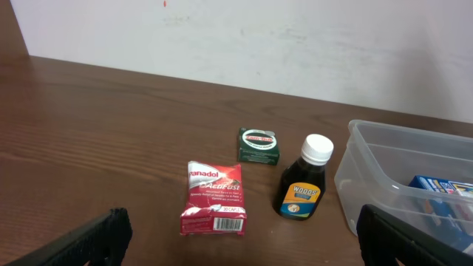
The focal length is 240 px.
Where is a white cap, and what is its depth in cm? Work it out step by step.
Pixel: (318, 147)
Endpoints: (312, 164), (322, 135)
Size in the image = sqrt((322 - 312)^2 + (164 - 135)^2) = 31 px
True size: about 3.2 cm
Depth = focal length * true size / size in the image = 240 * 3.2 / 31 = 24.8 cm
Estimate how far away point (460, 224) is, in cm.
24.6
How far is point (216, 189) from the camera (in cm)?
27.1
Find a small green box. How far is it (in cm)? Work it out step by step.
Pixel: (259, 148)
Endpoints: (239, 144), (278, 148)
Size in the image = sqrt((278 - 239)^2 + (148 - 144)^2) = 39 px
True size: about 6.1 cm
Depth = focal length * true size / size in the image = 240 * 6.1 / 39 = 37.5 cm
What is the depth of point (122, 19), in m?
0.540
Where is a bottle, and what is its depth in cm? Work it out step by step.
Pixel: (301, 191)
Endpoints: (285, 170), (325, 184)
Size in the image = sqrt((325 - 285)^2 + (184 - 170)^2) = 42 px
True size: about 4.6 cm
Depth = focal length * true size / size in the image = 240 * 4.6 / 42 = 26.3 cm
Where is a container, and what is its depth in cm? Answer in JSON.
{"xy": [393, 152], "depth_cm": 34.5}
